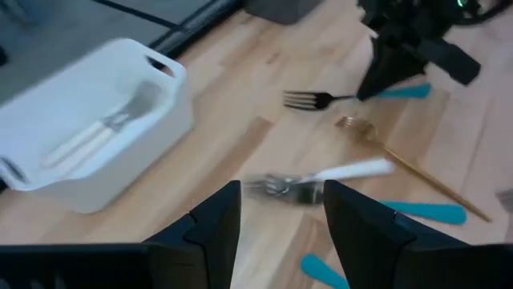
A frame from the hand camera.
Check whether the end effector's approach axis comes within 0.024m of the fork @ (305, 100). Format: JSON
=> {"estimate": false}
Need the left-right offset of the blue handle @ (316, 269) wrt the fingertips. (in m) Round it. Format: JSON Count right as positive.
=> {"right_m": 0.04}
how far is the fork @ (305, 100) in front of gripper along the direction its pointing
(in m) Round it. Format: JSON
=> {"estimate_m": 0.27}
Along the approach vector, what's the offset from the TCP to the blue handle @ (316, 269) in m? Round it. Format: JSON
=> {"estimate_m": 0.09}
